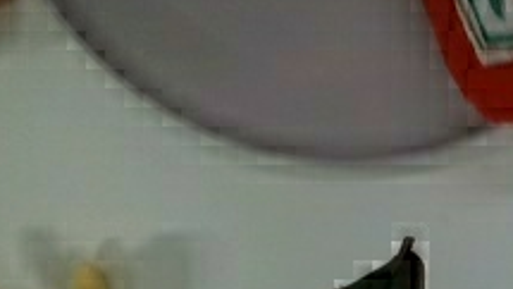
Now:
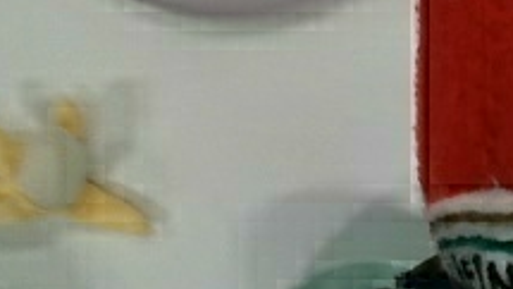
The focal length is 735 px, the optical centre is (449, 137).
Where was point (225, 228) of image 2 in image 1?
out of view
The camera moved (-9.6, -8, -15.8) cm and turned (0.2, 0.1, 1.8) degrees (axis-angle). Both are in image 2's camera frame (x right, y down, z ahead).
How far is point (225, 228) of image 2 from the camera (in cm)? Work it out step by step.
Same point in image 1: out of view, so can't triangulate
Depth by eye ≈ 44.1 cm
